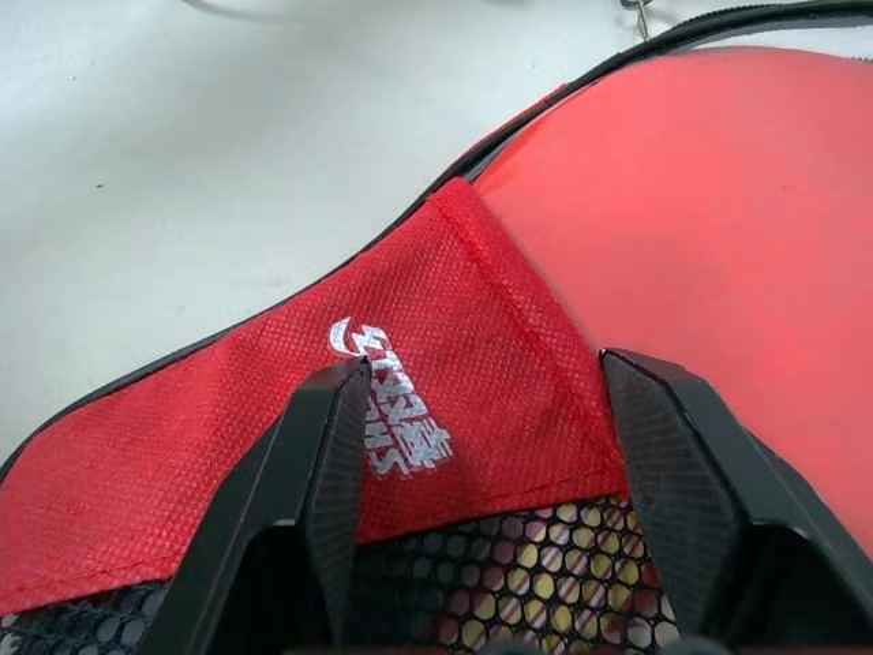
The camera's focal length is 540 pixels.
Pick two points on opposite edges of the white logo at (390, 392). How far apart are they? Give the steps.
Actual size ≈ 3.1 cm
Edge pixels: (369, 326), (416, 470)
Size in pixels = √((416 - 369)² + (470 - 326)²) = 151 px
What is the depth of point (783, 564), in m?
0.06
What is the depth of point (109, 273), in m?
0.15
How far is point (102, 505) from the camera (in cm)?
9.8
